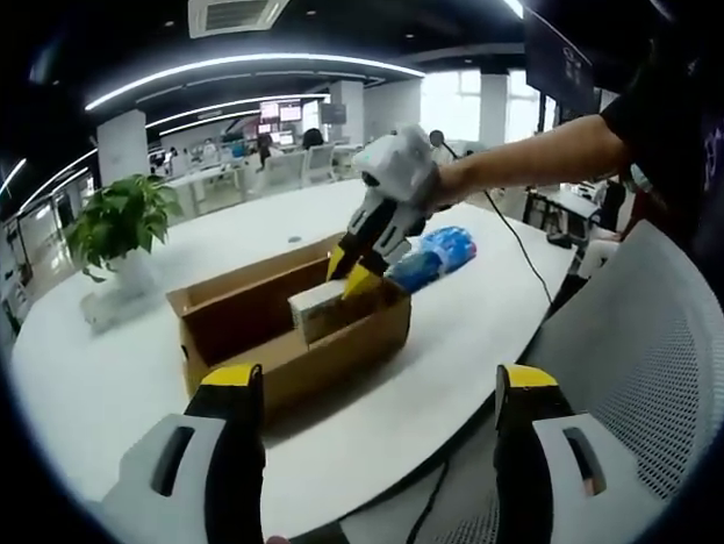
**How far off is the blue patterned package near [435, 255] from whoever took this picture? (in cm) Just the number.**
47.5

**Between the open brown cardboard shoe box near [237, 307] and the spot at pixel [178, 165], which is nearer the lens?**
open brown cardboard shoe box near [237, 307]

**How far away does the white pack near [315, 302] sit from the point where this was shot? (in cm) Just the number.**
26.5

